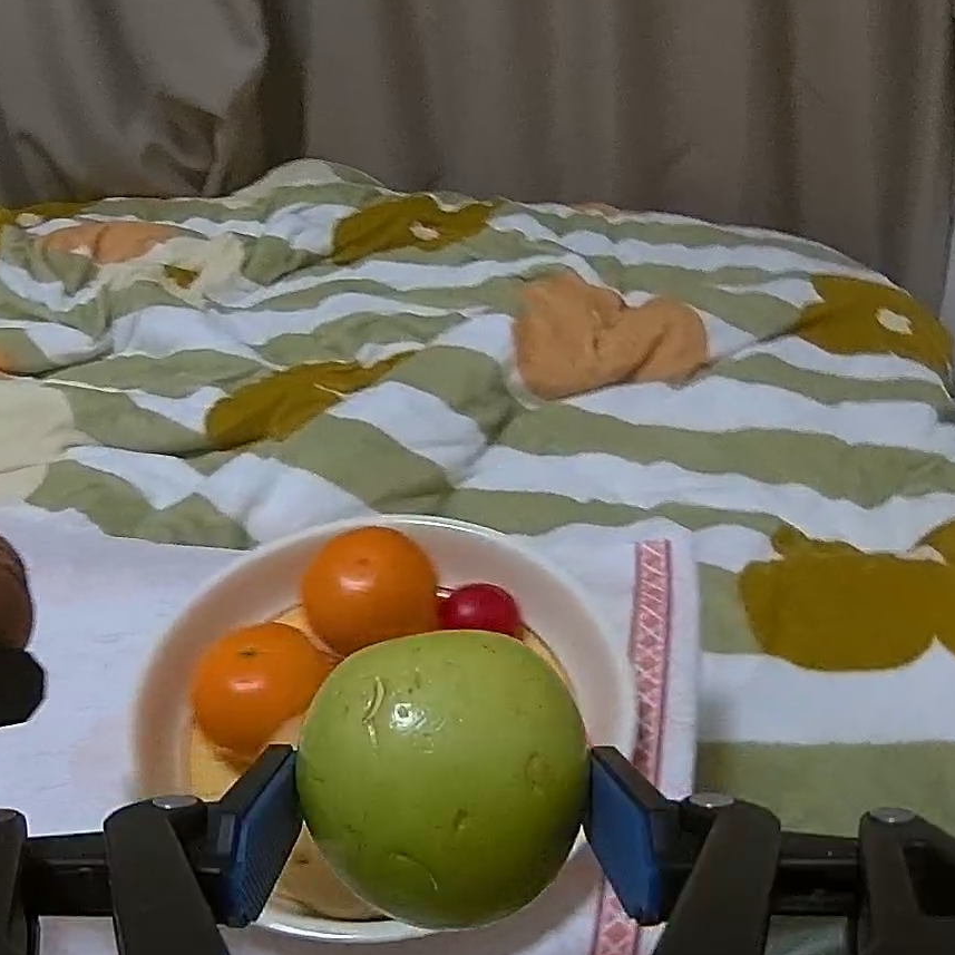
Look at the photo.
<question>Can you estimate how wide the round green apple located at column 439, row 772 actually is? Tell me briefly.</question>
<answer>roughly 4.5cm</answer>
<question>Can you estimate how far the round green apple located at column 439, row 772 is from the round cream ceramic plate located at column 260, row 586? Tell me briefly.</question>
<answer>Around 27.5cm.</answer>
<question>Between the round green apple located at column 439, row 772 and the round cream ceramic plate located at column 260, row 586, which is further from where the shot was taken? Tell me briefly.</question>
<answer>The round cream ceramic plate, by depth.</answer>
